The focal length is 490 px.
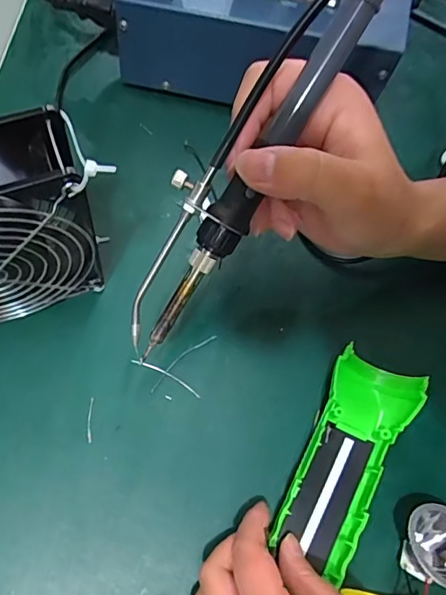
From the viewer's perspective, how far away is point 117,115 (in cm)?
37.4

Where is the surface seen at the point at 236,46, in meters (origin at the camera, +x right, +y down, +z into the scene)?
(0.005, -0.158, 0.342)

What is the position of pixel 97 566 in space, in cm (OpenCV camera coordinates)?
(-7.2, 15.5, 25.8)

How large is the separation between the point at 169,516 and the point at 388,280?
0.207 metres

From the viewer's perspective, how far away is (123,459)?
0.286 m

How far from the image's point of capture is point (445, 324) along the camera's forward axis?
0.339m

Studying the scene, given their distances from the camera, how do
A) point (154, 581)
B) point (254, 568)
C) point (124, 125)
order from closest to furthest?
1. point (254, 568)
2. point (154, 581)
3. point (124, 125)

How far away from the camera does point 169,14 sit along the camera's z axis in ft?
1.075

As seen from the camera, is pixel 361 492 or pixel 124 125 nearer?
pixel 361 492

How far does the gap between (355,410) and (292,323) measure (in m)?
0.069

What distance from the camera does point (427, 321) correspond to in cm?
33.9

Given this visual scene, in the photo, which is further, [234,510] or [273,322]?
[273,322]

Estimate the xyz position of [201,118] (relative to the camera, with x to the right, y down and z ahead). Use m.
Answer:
(-0.019, -0.128, 0.380)

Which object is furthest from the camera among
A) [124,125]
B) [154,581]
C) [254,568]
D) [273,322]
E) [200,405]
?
[124,125]

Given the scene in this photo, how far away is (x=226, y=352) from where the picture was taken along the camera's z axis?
32.1 cm

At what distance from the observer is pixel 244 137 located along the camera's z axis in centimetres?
23.3

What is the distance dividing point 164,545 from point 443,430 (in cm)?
18.5

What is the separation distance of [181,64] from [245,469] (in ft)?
0.900

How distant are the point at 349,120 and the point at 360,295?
0.429 feet

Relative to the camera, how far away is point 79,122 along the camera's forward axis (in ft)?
1.180

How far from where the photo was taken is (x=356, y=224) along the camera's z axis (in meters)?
0.242

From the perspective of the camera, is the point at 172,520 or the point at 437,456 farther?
the point at 437,456

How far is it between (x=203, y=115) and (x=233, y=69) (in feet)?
0.124
